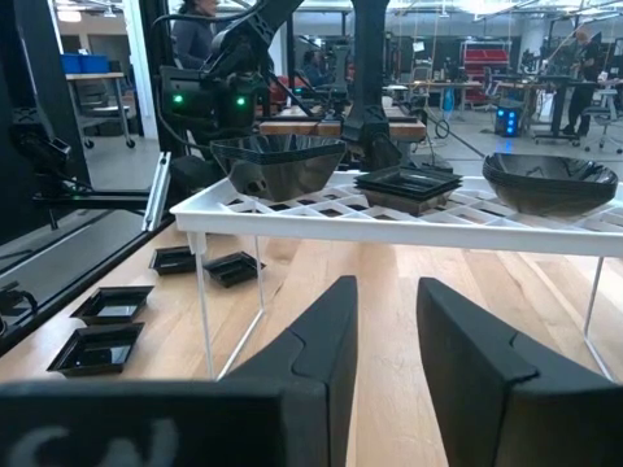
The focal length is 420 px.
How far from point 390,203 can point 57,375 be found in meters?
0.310

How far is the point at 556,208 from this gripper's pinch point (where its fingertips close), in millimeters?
229

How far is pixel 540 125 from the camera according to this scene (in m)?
3.759

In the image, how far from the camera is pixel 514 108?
3760 millimetres

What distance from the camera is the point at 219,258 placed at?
0.562 m

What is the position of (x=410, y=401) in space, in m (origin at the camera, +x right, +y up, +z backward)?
(0.078, -0.132, -0.323)

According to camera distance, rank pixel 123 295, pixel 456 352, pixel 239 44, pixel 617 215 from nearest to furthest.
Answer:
pixel 456 352 → pixel 617 215 → pixel 123 295 → pixel 239 44

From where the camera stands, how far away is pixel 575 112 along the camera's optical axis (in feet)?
12.159

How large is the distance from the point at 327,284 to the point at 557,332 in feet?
0.833

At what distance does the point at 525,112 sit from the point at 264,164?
4.129 m

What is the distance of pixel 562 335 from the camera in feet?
1.282

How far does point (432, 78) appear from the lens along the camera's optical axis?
12.417ft

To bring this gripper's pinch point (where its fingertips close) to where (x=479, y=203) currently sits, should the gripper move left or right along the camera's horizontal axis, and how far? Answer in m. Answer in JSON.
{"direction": "right", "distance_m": 0.109}

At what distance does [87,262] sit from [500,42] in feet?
13.337

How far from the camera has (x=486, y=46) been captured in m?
3.675

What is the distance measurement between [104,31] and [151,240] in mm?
3790

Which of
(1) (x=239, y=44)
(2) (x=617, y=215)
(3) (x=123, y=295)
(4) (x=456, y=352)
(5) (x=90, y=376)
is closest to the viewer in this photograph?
(4) (x=456, y=352)

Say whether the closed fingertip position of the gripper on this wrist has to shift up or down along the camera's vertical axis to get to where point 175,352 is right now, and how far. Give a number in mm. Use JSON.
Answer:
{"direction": "down", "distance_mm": 89}

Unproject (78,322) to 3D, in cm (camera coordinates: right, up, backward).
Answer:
(-23.7, -9.1, -45.4)

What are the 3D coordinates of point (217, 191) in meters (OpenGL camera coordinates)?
(-0.076, 0.035, -0.357)

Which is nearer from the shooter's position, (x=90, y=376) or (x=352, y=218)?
(x=352, y=218)

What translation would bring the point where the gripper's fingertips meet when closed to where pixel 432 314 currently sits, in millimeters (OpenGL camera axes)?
(5, 2, 20)

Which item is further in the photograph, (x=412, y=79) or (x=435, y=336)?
(x=412, y=79)

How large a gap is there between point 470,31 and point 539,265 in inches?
149.89

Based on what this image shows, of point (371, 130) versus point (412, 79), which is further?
point (412, 79)

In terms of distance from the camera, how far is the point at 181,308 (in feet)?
1.542

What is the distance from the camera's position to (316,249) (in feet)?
1.998
